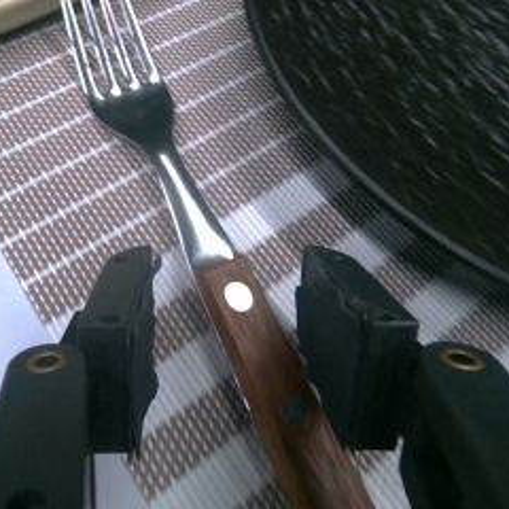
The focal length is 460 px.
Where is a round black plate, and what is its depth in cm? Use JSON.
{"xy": [465, 100], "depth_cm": 13.7}
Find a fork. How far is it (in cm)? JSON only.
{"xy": [121, 81], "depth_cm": 14.1}
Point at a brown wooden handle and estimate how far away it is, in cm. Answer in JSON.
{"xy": [321, 482], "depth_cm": 7.8}
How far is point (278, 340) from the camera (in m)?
0.089
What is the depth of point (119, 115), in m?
0.135
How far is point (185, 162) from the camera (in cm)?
13.2
